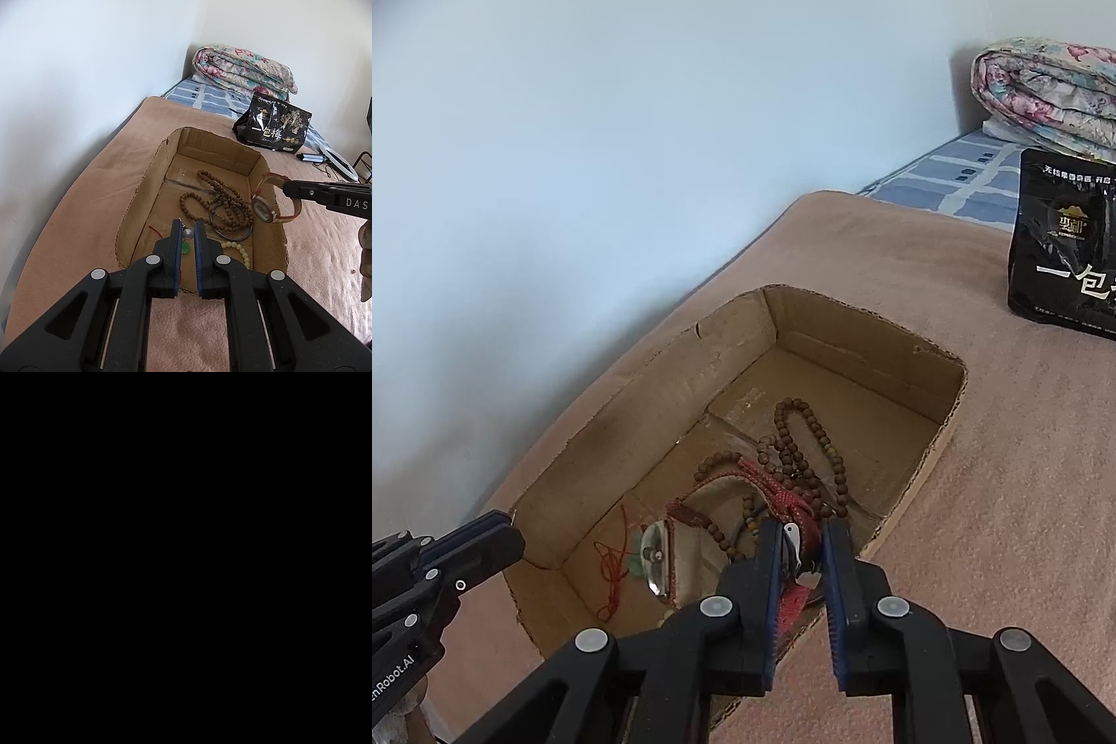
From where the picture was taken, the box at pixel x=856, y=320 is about 0.25 metres away.
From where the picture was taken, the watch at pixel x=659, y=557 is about 0.22 metres away.
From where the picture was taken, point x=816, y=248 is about 0.44 metres away.
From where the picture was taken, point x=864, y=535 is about 0.20 metres away.
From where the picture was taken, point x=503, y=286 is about 0.30 metres away.
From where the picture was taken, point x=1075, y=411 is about 0.21 metres away.
